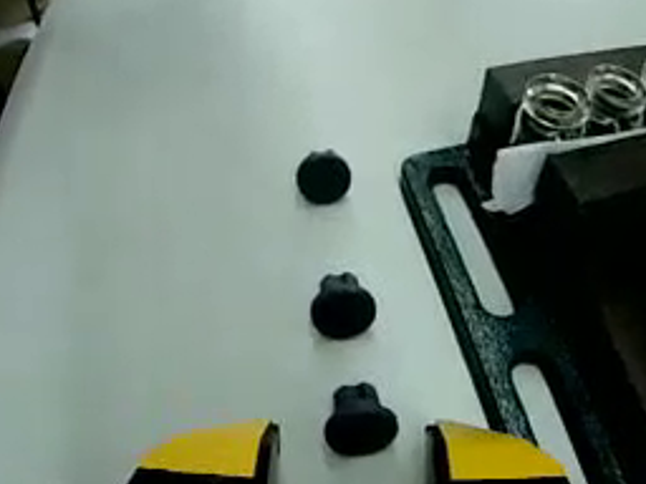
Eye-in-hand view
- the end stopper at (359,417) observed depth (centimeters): 13
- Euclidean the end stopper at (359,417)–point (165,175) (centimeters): 12
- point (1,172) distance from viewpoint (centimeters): 21
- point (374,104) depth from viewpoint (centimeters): 22
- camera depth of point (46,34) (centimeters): 28
